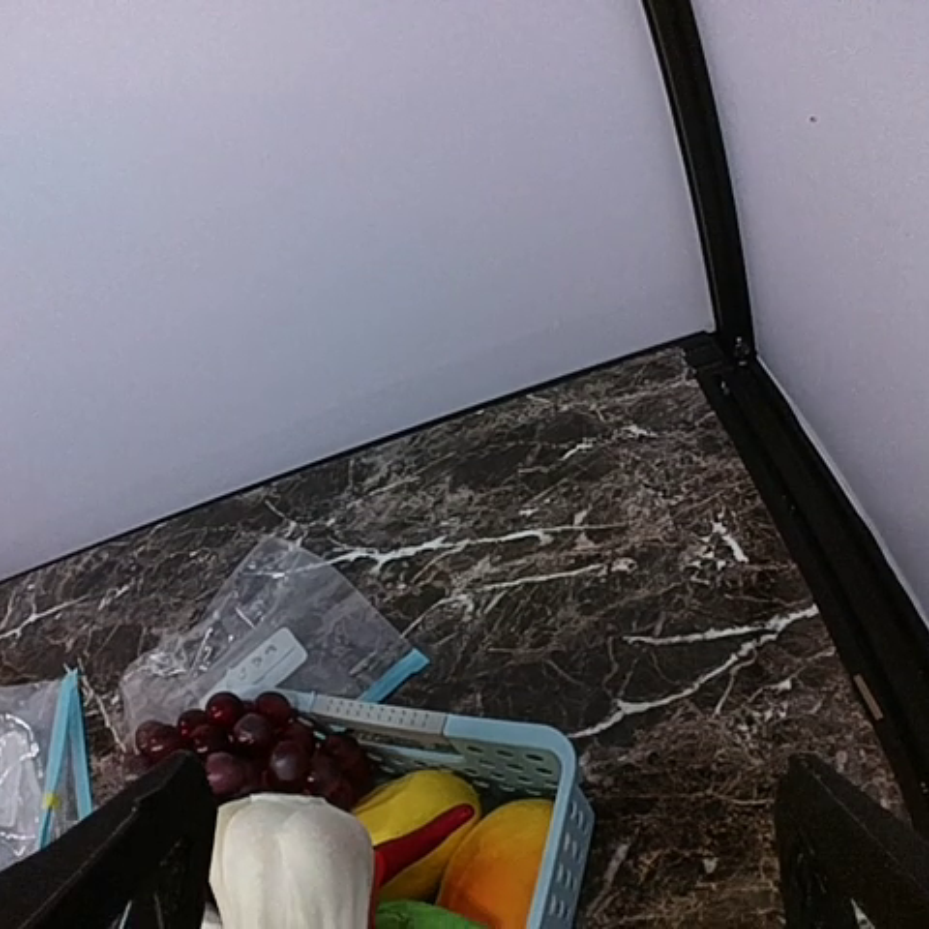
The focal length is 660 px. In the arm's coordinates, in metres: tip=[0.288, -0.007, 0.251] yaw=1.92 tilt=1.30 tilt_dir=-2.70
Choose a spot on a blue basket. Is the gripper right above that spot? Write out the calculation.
Blue basket: at (521, 759)
Where the gripper would land: below the image
Gap right in the image ≈ -0.050 m
Gap up in the image ≈ 0.087 m
Image right, in the arm's axes = (cos(yaw), sin(yaw)) = (cos(1.92), sin(1.92)) = (-0.342, 0.940)
Image up, in the arm's axes = (-sin(yaw), cos(yaw)) = (-0.940, -0.342)
Move = gap right · image right + gap up · image up = -0.050 · (-0.342, 0.940) + 0.087 · (-0.940, -0.342) = (-0.065, -0.077) m
New position = tip + move = (0.288, -0.007) + (-0.065, -0.077) = (0.223, -0.084) m
Length of the move = √((-0.065)² + (-0.077)²) = 0.101 m
Lined up (within 0.02 m)? 0.101 ≥ 0.02, so no
